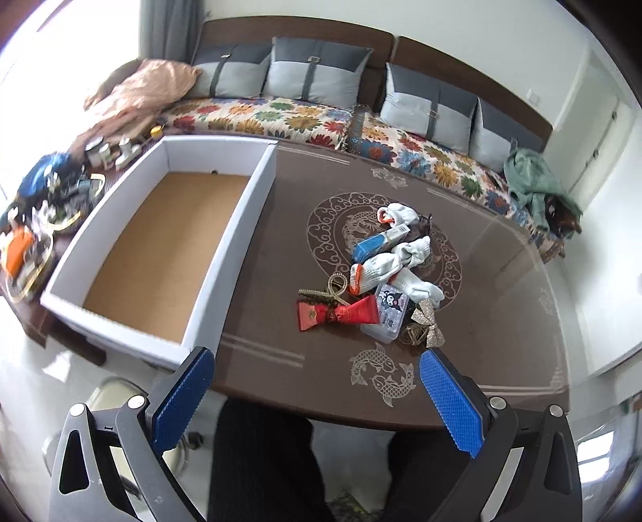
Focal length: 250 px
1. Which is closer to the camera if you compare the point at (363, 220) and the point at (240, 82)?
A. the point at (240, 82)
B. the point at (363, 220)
B
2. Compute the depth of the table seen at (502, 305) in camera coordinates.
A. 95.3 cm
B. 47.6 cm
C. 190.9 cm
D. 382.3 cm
B
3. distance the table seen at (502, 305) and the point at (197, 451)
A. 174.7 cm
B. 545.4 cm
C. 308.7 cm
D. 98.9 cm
D
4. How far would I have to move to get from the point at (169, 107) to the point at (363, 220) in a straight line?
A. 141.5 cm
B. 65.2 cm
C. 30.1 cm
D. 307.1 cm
A
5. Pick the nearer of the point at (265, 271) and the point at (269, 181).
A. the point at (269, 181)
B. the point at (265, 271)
B
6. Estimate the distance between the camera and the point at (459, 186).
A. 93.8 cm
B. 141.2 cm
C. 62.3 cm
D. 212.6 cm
A
